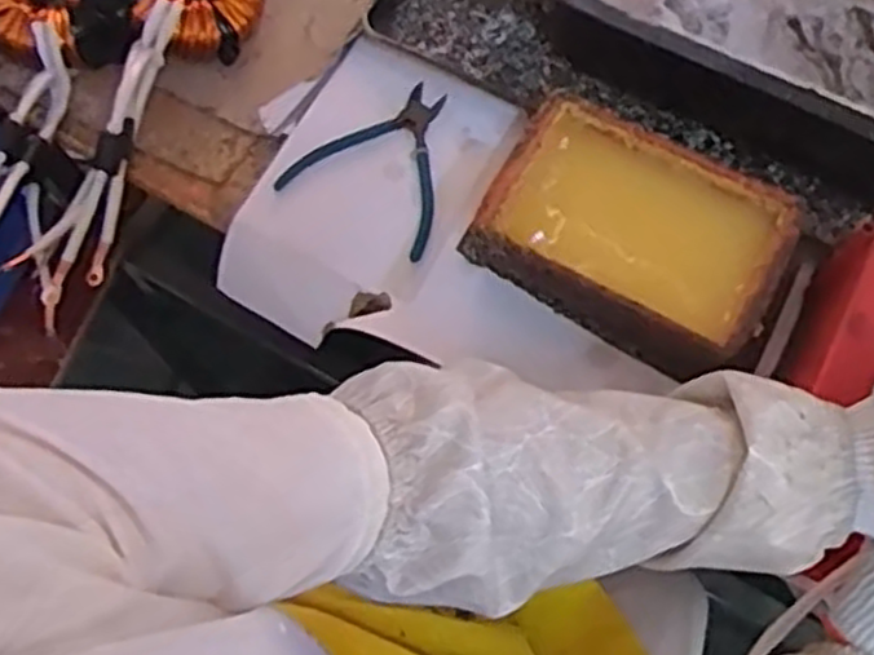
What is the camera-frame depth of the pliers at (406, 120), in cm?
73.8
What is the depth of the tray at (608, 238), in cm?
67.7
